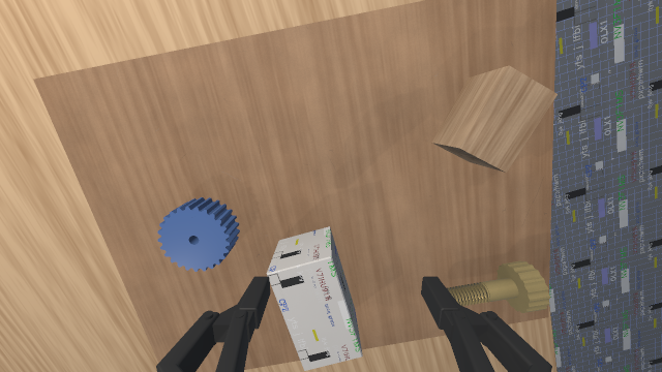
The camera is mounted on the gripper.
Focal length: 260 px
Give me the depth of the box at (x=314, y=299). Depth: 17.5 cm.
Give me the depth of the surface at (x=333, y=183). Depth: 20.8 cm.
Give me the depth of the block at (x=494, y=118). Depth: 15.6 cm.
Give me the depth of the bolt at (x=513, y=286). Depth: 20.7 cm.
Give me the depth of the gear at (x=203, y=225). Depth: 18.9 cm.
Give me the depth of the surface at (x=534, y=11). Depth: 18.1 cm.
